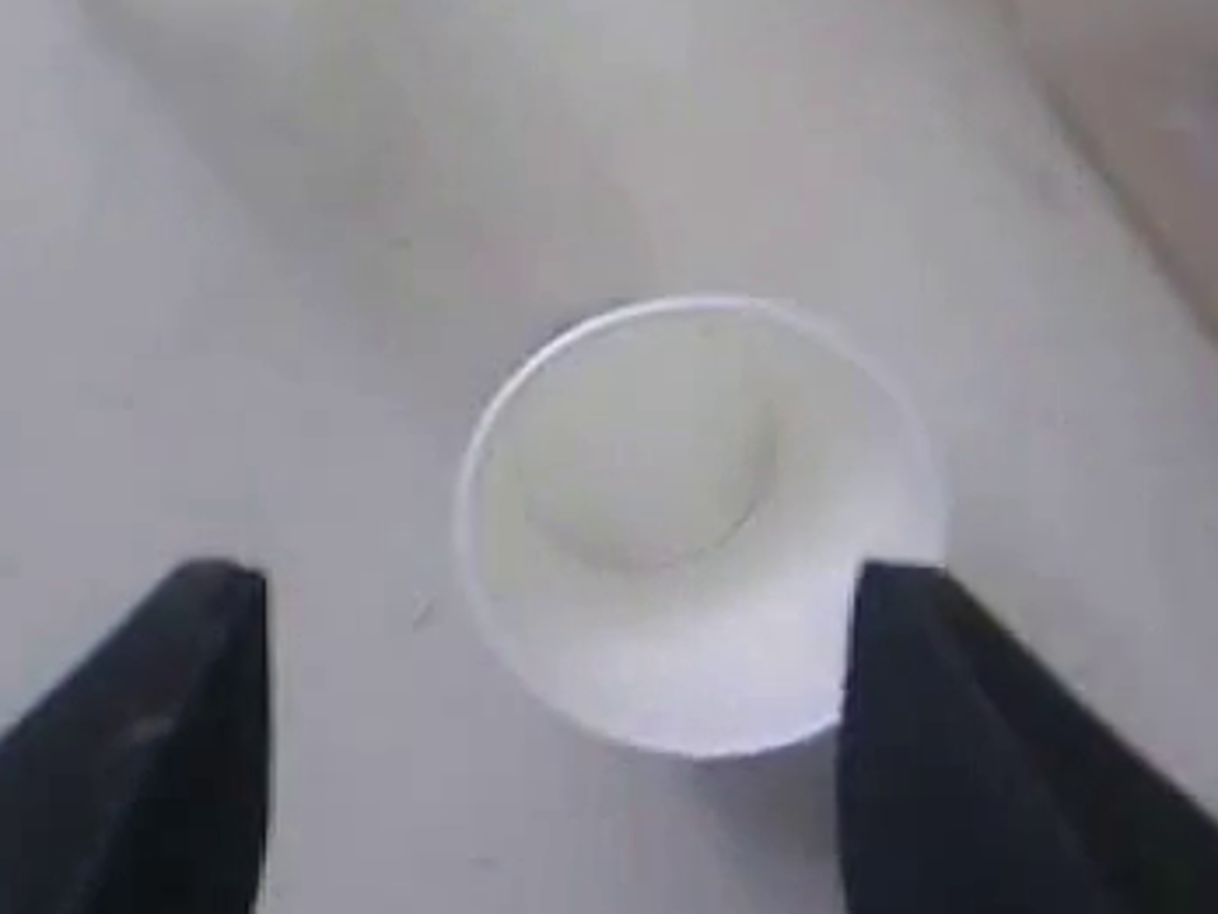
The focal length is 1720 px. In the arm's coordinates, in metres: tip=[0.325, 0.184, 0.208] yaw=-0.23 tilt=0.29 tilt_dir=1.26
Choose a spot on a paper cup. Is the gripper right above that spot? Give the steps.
Paper cup: at (698, 523)
Where the gripper would land: (527, 312)
Gap right in the picture ≈ 0.034 m
Gap up in the picture ≈ -0.041 m
Picture right, in the arm's axes = (cos(yaw), sin(yaw)) = (cos(-0.23), sin(-0.23)) = (0.974, -0.228)
Picture up, in the arm's axes = (-sin(yaw), cos(yaw)) = (0.228, 0.974)
Move = gap right × picture right + gap up × picture up = 0.034 × (0.974, -0.228) + (-0.041) × (0.228, 0.974) = (0.024, -0.048) m
Goal = tip + move = (0.325, 0.184) + (0.024, -0.048) = (0.349, 0.136) m
Distance to move = √(0.024² + (-0.048)²) = 0.054 m
Lined up (within 0.02 m)? 0.054 ≥ 0.02, so no
